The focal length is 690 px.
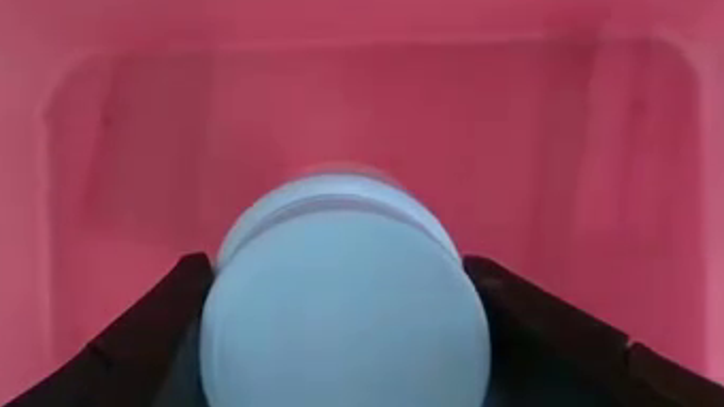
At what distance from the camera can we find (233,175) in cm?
17.3

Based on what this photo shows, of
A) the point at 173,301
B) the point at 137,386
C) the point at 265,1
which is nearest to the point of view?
the point at 137,386

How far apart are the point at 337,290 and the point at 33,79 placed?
122 mm

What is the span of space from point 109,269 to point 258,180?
46 mm

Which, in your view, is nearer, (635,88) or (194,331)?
(194,331)

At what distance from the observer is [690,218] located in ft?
0.57

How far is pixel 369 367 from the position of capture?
84 mm

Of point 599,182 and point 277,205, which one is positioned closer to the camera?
point 277,205

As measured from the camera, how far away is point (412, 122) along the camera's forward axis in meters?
0.17

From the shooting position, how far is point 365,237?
83mm

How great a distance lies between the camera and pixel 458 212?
0.573 ft

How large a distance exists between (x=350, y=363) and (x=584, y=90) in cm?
11.4

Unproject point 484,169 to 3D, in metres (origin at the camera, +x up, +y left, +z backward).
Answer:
(0.009, -0.029, -0.174)

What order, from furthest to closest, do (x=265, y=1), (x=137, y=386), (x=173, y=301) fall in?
(x=265, y=1), (x=173, y=301), (x=137, y=386)

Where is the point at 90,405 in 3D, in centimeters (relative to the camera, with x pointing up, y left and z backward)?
(-1.8, 2.4, -6.0)

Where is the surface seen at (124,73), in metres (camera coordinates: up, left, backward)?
(0.033, 0.061, -0.170)

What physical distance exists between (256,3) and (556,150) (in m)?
0.08

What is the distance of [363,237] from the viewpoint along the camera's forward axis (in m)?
0.08

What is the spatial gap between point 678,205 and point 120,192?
13.8 centimetres

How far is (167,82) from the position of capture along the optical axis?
171 mm

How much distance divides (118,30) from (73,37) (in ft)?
0.04

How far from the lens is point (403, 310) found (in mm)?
84
